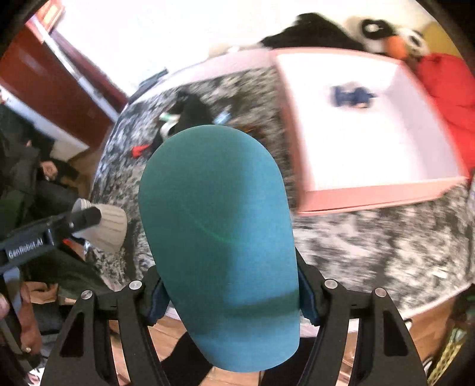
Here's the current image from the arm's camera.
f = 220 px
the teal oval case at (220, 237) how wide roughly 5.0 cm
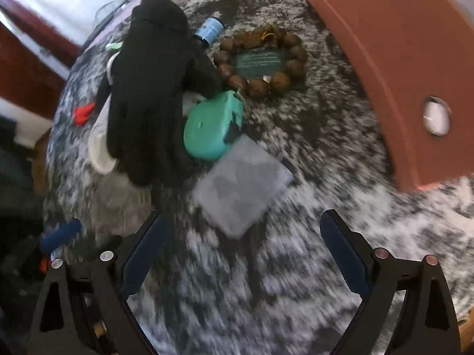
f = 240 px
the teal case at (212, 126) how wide roughly 7.6 cm
